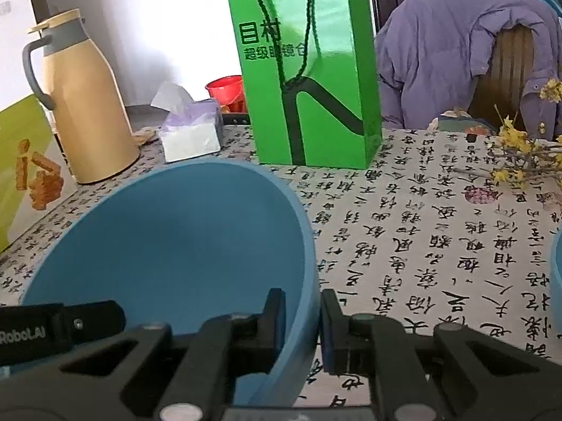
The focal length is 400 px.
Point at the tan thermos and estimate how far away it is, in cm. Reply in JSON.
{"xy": [83, 100], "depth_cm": 61.9}
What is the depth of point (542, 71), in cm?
90.4
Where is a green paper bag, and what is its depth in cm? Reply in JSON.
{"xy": [306, 70], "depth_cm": 52.3}
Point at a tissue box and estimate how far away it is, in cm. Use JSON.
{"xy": [189, 131], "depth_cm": 67.6}
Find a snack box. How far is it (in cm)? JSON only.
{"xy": [4, 171], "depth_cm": 53.4}
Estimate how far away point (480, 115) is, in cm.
106.7
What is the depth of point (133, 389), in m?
0.065
